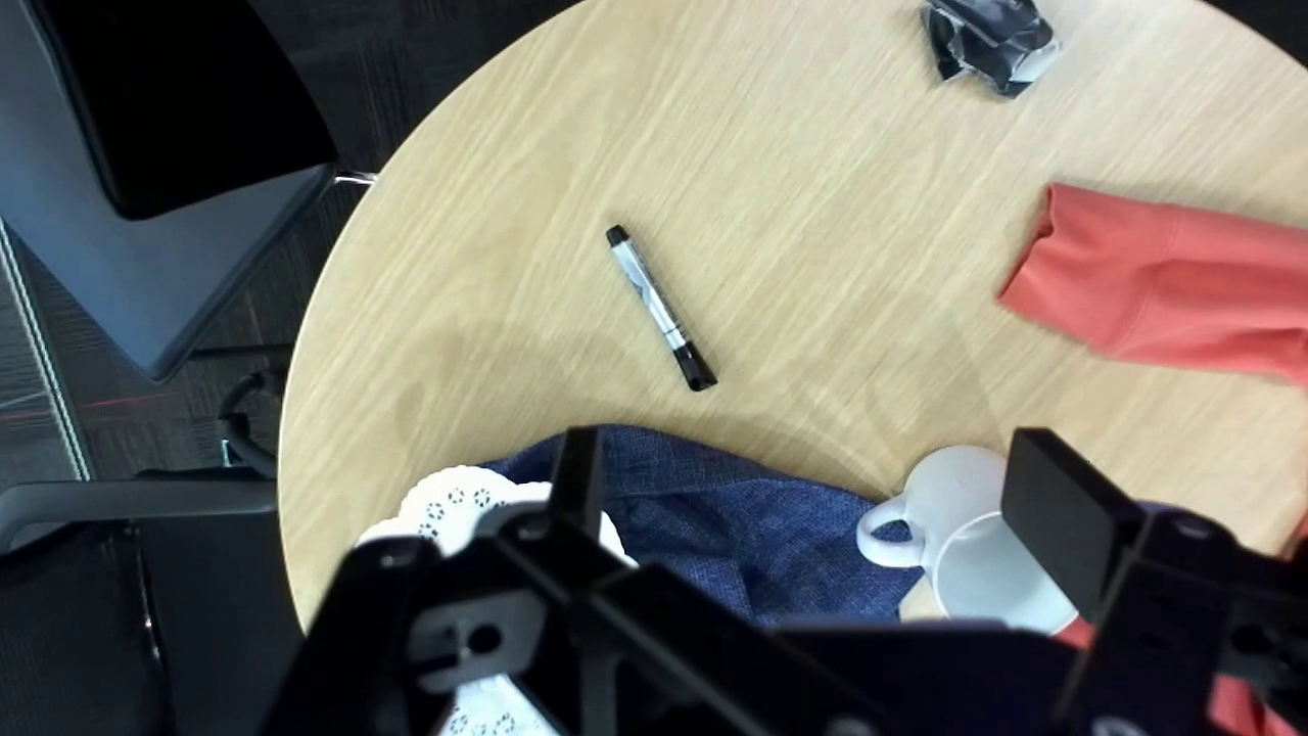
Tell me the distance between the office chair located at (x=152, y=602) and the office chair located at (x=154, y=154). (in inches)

26.3

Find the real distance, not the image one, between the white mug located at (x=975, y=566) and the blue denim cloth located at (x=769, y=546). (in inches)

6.3

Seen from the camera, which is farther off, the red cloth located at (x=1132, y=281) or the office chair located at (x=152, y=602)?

office chair

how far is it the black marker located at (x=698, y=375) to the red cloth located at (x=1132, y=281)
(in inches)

11.5

